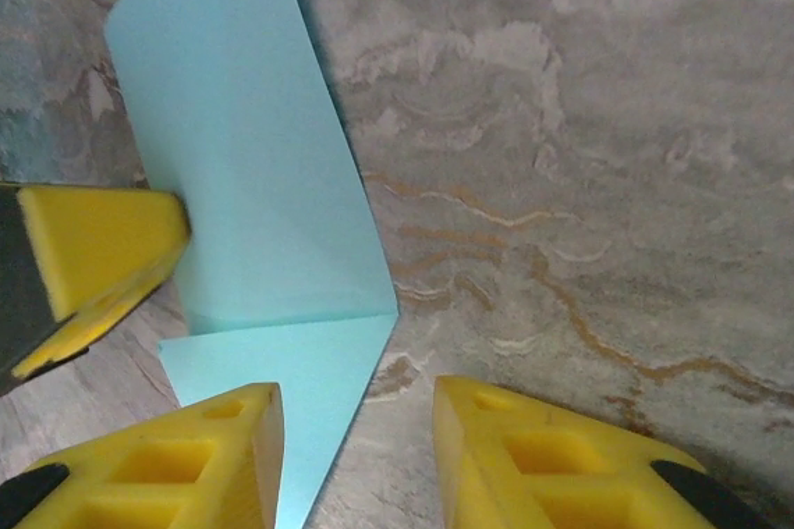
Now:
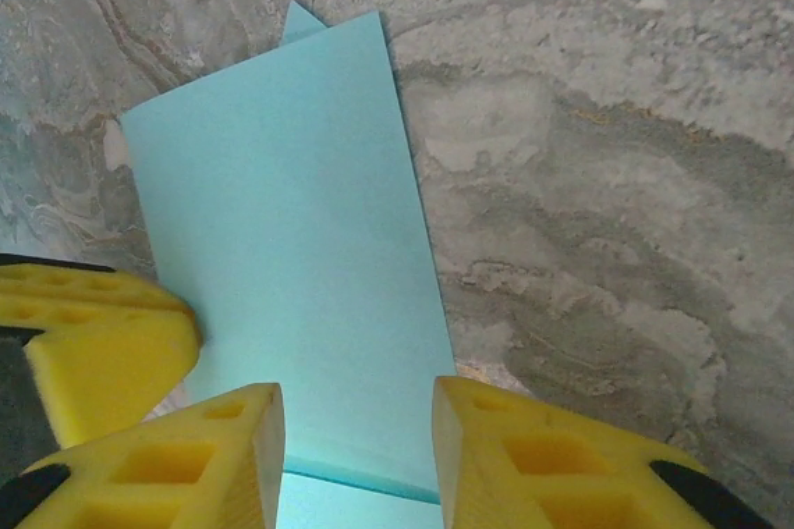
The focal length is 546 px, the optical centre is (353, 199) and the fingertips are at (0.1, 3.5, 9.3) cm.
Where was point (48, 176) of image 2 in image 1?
[55, 152]
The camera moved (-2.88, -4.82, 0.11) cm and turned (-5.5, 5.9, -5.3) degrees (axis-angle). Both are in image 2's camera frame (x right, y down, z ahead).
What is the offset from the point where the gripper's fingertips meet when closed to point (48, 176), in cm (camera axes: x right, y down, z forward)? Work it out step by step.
Same point in image 1: (55, 152)
Lens distortion: small
With the camera's turn undone = (55, 152) rotated by (5.5, -5.9, 5.3) degrees = (-19, 61)
Disparity in y = 61 - 176 = -115 px
Pixels from centre = 61 - 199 = -138 px
Depth = (focal length * move down - pixels from centre * move ahead) / disparity = (546 * (-4.82) - (-138) * 0.11) / (-115) = (-2631.72 - (-15.18)) / (-115) = -2616.54 / (-115) = 22.8 cm
Right of the camera = (x - centre x) * depth / focal length = (48 - 353) * 22.8 / 546 = -12.7 cm
Down from the camera = (y - centre y) * depth / focal length = (176 - 199) * 22.8 / 546 = -1.0 cm
From the fingertips = (right, down, depth) - fingertips = (-12.7, -1.0, 22.8) - (0.1, 3.5, 9.3) = (-12.8, -4.5, 13.5) cm
Is that point where the fingertips would close? no
